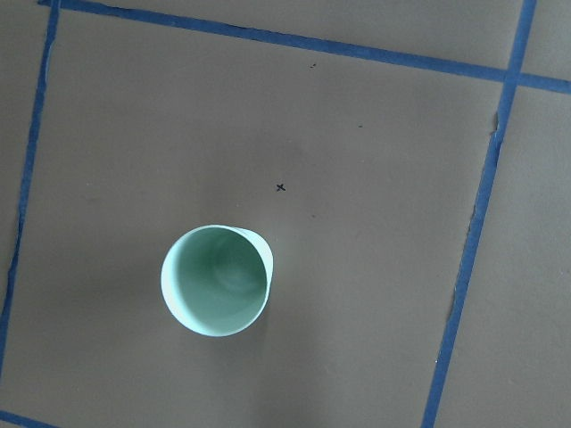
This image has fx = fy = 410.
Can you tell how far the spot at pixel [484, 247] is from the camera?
It's roughly 13 inches from the lens.
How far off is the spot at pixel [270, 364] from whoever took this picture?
Maybe 14 inches.
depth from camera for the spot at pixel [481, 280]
13 inches.
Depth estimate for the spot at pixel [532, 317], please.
Depth: 13 inches.
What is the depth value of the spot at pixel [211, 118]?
Maybe 14 inches.
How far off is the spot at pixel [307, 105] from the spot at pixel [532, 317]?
Just about 10 inches.
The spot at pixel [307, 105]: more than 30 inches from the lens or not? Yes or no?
no
